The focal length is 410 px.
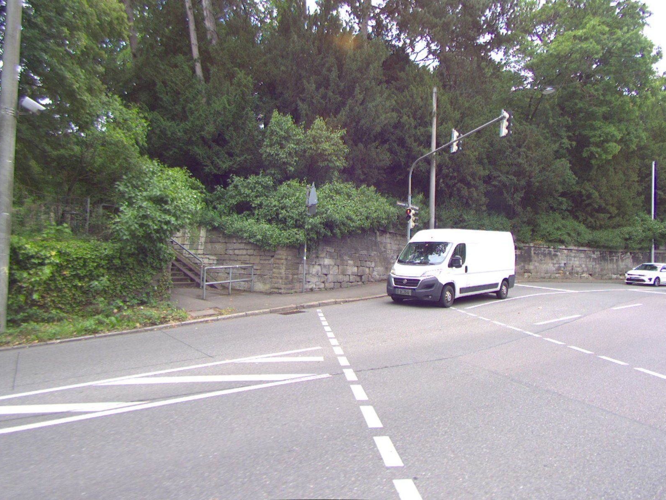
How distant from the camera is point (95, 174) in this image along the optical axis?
11.2 metres

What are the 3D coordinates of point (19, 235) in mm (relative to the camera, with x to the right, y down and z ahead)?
(-7835, -347, 10058)

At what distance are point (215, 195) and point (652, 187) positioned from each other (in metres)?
34.6

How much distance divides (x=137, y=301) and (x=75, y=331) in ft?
6.78

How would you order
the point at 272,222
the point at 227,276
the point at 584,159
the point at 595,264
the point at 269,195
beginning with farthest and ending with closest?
1. the point at 584,159
2. the point at 595,264
3. the point at 269,195
4. the point at 272,222
5. the point at 227,276

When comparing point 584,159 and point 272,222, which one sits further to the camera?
point 584,159

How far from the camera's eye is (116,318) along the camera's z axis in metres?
8.96

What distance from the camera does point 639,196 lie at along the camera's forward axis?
3381 cm

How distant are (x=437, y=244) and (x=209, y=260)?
838 cm

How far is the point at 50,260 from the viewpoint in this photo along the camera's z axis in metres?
8.99

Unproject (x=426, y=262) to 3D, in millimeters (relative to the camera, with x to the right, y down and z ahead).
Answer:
(2953, 383, 13128)

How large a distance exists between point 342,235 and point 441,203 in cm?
1025

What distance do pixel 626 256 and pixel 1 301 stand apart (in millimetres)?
37829

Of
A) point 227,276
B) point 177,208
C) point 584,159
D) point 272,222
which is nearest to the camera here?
point 177,208

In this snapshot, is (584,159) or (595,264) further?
(584,159)

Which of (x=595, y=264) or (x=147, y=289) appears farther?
(x=595, y=264)

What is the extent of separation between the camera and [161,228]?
33.9ft

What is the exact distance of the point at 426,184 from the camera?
25.5 m

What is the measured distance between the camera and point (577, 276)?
2722cm

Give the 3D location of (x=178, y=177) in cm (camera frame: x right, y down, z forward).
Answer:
(-449, -201, 1180)

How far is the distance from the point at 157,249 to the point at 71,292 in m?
2.17

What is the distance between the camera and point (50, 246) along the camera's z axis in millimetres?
9154

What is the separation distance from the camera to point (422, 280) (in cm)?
1306
